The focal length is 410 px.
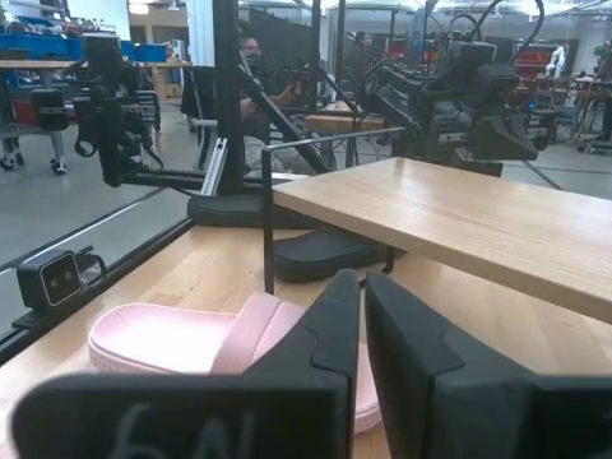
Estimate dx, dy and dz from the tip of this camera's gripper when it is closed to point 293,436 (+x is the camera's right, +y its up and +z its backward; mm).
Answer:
(-17, 1, 74)

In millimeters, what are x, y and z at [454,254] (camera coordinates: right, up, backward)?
(88, -15, -239)

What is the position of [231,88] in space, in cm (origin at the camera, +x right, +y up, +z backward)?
(-13.1, 24.9, -73.5)

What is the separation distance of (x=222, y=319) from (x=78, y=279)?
17.4 cm

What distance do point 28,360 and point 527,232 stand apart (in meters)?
0.404

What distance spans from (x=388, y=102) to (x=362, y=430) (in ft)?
2.119

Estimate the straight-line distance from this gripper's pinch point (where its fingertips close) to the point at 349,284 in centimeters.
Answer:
1.4

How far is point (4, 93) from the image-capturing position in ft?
12.261

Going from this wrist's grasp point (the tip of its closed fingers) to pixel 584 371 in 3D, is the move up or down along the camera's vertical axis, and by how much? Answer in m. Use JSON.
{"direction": "down", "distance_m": 0.108}

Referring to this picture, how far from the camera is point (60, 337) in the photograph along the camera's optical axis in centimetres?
38.7

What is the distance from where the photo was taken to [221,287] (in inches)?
18.83

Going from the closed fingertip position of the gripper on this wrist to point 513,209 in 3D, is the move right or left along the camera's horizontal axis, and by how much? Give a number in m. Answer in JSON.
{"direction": "right", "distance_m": 0.140}

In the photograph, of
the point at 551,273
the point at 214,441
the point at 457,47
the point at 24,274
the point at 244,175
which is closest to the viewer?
the point at 214,441

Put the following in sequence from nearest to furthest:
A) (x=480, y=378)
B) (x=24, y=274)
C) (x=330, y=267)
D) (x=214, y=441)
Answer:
(x=214, y=441)
(x=480, y=378)
(x=24, y=274)
(x=330, y=267)

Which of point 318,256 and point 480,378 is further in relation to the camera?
point 318,256

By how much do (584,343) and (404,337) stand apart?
0.417m

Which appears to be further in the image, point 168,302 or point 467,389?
point 168,302

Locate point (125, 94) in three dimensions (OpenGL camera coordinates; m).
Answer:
(-0.356, 0.266, -0.829)

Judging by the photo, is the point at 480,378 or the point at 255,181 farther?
the point at 255,181

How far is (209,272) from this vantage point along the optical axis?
51.1 centimetres

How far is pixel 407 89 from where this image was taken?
74.2cm

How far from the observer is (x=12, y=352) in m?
0.369

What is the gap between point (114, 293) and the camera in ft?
1.511

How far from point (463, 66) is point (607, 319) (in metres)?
0.487

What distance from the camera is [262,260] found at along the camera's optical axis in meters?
0.543

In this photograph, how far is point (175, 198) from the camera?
76.7 cm

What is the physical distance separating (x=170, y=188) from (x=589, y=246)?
29.46 inches
